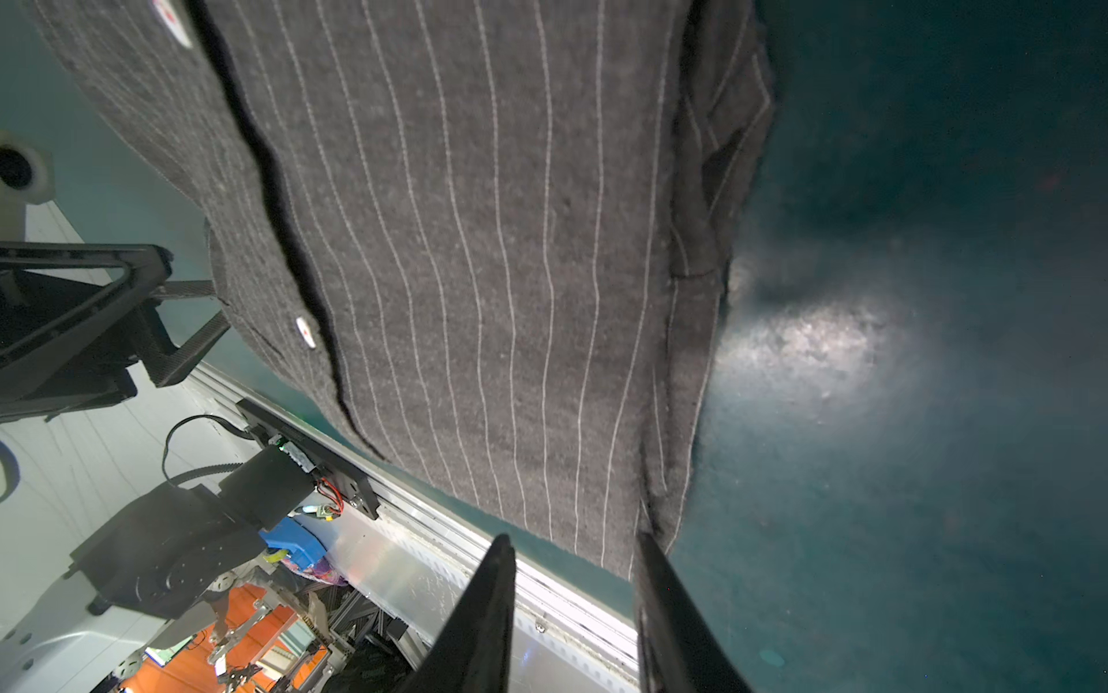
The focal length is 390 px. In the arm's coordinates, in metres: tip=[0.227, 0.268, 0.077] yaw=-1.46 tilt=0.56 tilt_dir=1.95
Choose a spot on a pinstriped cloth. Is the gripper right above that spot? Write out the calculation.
Pinstriped cloth: at (467, 183)
Where the gripper would land: (644, 400)
Offset right in the picture ≈ -0.045 m
Offset up in the picture ≈ 0.069 m
Picture right, in the arm's axes = (cos(yaw), sin(yaw)) = (cos(-1.46), sin(-1.46)) = (0.111, -0.994)
Picture up, in the arm's axes = (-sin(yaw), cos(yaw)) = (0.994, 0.111)
Move = offset right × picture right + offset up × picture up = -0.045 × (0.111, -0.994) + 0.069 × (0.994, 0.111) = (0.064, 0.052) m
Target = tip + move = (0.227, 0.268) + (0.064, 0.052) = (0.291, 0.320) m
Distance to move = √(0.064² + 0.052²) = 0.082 m
Lined up (within 0.02 m)? 0.082 ≥ 0.02, so no
